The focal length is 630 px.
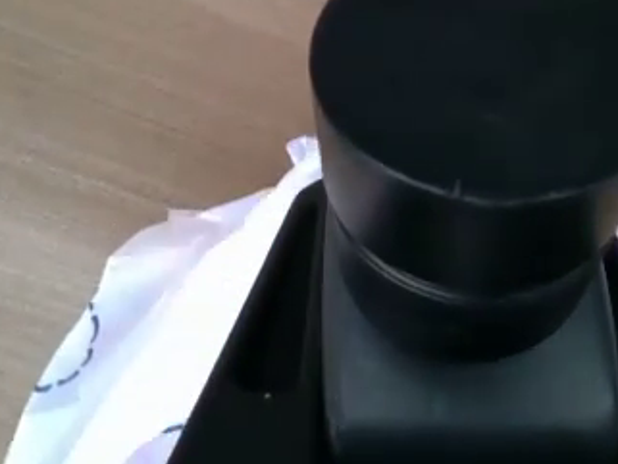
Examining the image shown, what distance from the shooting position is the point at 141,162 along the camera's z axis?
0.332 metres

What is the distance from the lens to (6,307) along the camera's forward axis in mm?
299

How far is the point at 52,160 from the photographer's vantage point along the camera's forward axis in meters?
0.328

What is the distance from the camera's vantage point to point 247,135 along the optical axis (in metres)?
0.344

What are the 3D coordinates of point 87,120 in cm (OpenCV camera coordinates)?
(-11.2, -5.8, 33.8)

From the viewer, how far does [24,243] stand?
0.310m

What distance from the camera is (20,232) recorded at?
0.313 m

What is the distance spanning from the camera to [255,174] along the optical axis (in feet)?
1.102

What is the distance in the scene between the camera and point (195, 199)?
12.91 inches

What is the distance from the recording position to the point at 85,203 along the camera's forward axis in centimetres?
32.1
